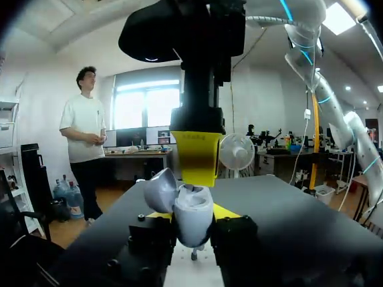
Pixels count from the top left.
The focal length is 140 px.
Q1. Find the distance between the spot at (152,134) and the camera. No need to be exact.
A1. 252 centimetres from the camera.

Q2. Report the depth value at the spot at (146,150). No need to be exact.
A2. I'd estimate 229 centimetres.

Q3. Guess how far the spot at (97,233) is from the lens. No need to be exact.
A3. Around 22 centimetres.

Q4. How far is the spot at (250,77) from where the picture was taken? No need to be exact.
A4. It's 267 centimetres away.

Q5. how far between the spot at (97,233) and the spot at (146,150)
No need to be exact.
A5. About 215 centimetres, straight-line.

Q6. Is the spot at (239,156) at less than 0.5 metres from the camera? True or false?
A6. False.

